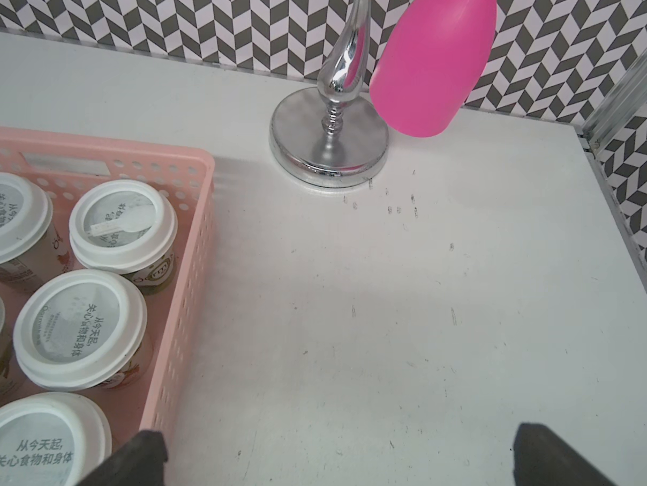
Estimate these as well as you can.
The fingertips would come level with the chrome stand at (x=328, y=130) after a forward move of 372 millimeters.
